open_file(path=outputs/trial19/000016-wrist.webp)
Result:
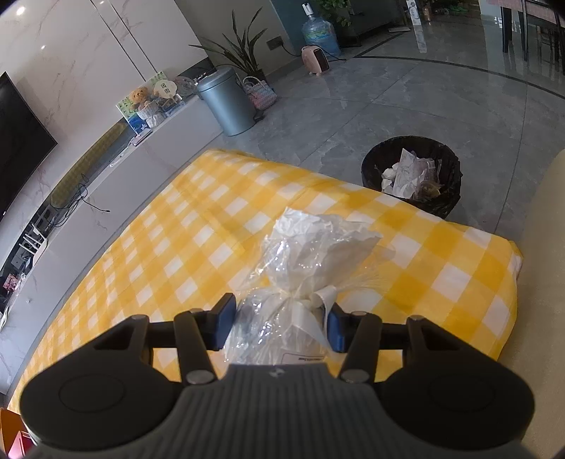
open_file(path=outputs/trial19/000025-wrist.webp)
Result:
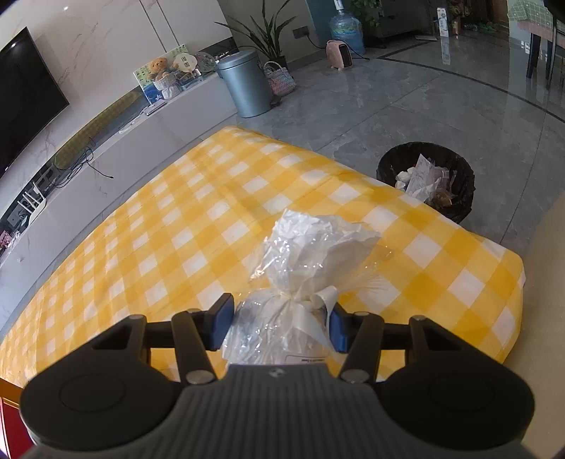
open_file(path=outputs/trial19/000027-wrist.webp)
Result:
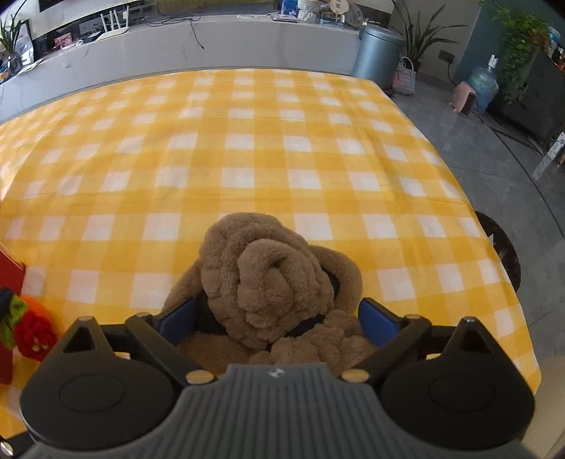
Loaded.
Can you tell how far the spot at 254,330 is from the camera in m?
0.117 meters.
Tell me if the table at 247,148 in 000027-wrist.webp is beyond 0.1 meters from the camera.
Yep.
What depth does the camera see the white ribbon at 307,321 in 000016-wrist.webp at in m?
0.117 meters.
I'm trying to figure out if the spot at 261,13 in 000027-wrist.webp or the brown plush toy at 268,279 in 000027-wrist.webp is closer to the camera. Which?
The brown plush toy at 268,279 in 000027-wrist.webp.
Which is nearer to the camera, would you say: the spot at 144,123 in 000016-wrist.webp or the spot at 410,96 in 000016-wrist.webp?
The spot at 410,96 in 000016-wrist.webp.
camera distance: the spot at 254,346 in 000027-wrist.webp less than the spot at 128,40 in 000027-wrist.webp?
Yep.
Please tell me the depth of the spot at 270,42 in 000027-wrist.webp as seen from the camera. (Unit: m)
1.139 meters.
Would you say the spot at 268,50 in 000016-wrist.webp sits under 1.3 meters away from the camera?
Nope.
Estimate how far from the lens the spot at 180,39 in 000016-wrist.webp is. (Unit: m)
1.309 meters.
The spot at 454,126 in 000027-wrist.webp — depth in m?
1.250 meters.
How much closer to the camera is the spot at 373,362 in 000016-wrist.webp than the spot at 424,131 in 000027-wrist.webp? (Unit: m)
1.061 meters.
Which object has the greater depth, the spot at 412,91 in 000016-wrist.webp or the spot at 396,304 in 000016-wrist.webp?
The spot at 412,91 in 000016-wrist.webp.
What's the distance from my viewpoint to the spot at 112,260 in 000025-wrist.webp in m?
0.349 meters.
